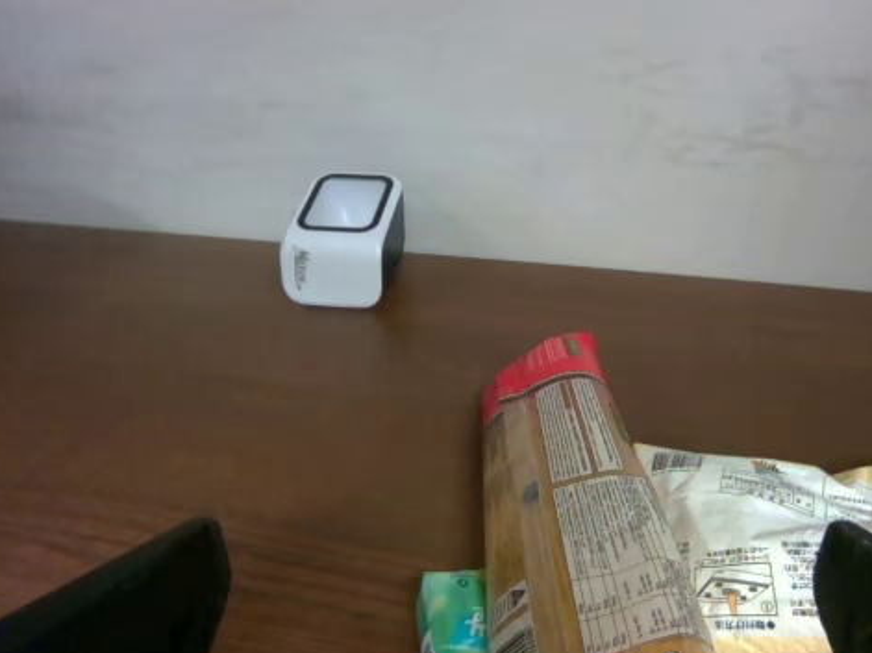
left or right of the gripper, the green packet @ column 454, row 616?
Left

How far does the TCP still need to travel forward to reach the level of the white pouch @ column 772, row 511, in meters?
Around 0.137 meters

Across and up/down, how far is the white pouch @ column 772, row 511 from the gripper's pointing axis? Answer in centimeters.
Right by 11.2 centimeters; down by 11.2 centimeters

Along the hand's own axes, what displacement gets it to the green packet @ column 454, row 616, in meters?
Left by 0.027 meters; down by 0.139 meters; forward by 0.104 meters

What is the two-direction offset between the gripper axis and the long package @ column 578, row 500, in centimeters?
Right by 2.5 centimeters; down by 10.0 centimeters

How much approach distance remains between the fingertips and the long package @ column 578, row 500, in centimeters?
Around 13.1 centimeters

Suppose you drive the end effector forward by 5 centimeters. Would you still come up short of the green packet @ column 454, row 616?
Yes

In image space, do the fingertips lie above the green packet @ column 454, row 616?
Yes

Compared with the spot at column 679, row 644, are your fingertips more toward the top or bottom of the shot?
Top

